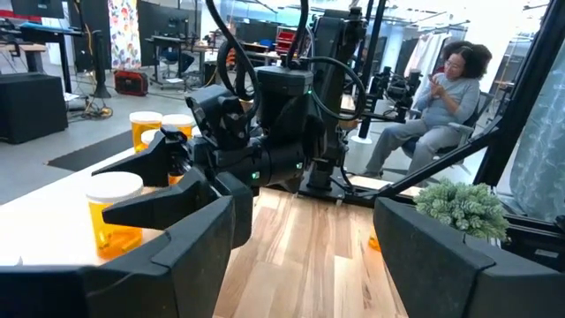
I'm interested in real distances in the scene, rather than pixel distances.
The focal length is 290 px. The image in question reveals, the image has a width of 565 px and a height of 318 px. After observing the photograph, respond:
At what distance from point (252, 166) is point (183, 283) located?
205 millimetres

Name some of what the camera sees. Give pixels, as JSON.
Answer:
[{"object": "seated person", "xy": [442, 97]}]

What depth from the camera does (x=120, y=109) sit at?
3.82 meters

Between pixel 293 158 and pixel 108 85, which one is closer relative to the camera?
pixel 293 158

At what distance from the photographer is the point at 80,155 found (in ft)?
8.15

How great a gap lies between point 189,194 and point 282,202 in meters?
0.46

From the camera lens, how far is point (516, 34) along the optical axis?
361.4 cm

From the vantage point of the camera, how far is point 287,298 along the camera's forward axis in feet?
1.38

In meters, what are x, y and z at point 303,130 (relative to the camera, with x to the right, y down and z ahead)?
(0.019, -0.031, 0.285)

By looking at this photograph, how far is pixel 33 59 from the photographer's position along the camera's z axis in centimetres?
300.6

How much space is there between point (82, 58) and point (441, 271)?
4.82m

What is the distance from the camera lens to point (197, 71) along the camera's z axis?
5273mm

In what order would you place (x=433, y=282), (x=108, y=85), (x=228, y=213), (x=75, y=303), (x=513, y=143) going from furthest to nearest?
(x=108, y=85) > (x=513, y=143) > (x=228, y=213) > (x=433, y=282) > (x=75, y=303)

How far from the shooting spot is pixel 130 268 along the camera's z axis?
0.06m

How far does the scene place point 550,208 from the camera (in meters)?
2.33

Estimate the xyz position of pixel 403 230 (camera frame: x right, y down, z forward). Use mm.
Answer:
(36, 21, 85)

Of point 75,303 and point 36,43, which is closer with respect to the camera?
point 75,303

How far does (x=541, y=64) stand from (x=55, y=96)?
11.823ft
